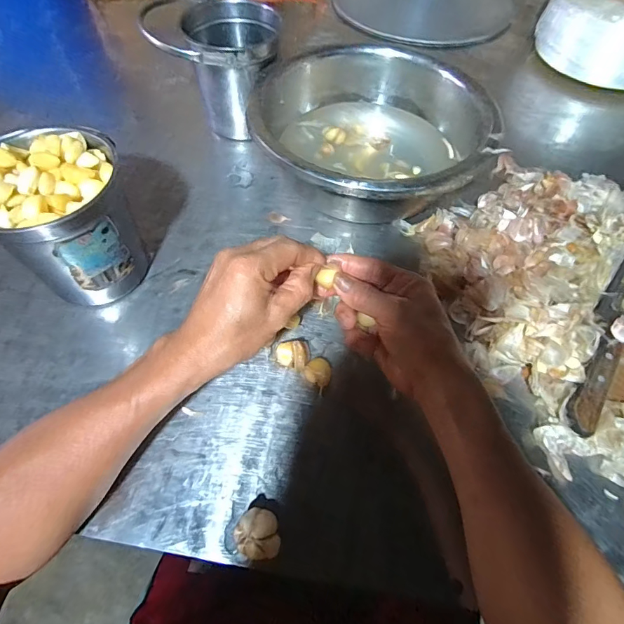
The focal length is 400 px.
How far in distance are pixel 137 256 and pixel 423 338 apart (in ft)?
1.026

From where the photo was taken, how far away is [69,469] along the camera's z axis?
0.943 feet

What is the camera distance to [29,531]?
275mm

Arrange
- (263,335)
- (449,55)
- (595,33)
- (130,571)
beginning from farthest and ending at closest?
(130,571)
(449,55)
(595,33)
(263,335)

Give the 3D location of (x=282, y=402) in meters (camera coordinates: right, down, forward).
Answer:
(-0.029, 0.086, 0.388)

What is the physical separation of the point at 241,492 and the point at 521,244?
38.3cm

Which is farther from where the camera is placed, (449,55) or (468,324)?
(449,55)

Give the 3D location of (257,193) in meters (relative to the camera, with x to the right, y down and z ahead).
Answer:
(-0.073, -0.158, 0.542)

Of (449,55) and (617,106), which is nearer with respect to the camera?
(617,106)

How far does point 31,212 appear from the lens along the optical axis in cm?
34.7

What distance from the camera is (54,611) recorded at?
0.915 meters

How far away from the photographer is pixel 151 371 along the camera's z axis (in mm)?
310

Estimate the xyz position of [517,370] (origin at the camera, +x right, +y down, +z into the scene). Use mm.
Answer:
(205, 58, 403)

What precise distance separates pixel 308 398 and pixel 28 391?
26.9 centimetres

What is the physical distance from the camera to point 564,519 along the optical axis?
0.272m

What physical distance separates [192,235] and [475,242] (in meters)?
0.334

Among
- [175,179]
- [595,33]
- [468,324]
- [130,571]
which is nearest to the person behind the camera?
[468,324]

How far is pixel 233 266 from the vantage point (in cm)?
30.1

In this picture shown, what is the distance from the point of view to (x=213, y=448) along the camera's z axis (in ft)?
1.199

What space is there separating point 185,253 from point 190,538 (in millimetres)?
304

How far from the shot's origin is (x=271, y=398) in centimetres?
39.0

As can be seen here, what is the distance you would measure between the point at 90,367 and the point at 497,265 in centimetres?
43.1

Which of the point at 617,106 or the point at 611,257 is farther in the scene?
the point at 617,106
